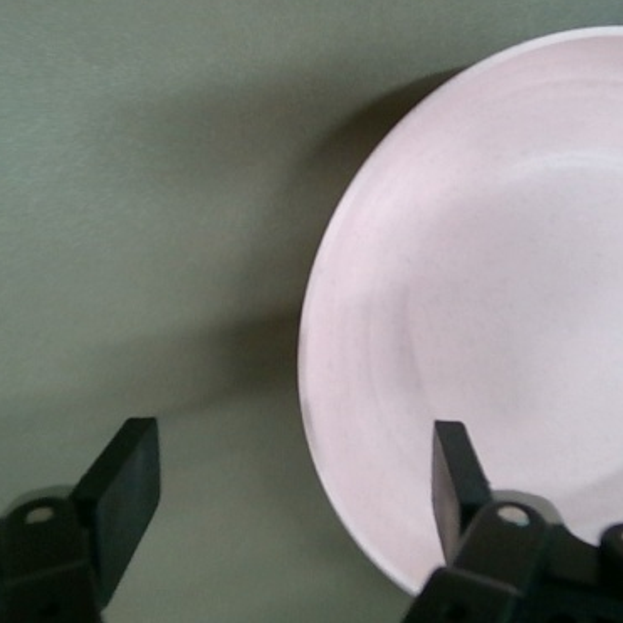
Input: Aligning with the pink plate near (591, 261). Lateral correction? Vertical correction, in cm? Answer in JSON. Positive means right and down.
Output: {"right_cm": 10.1, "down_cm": -4.4}
Input: Would the gripper still be short of the pink plate near (591, 261) after advancing 15 centimeters in the direction it points? Answer in JSON.
Output: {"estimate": false}
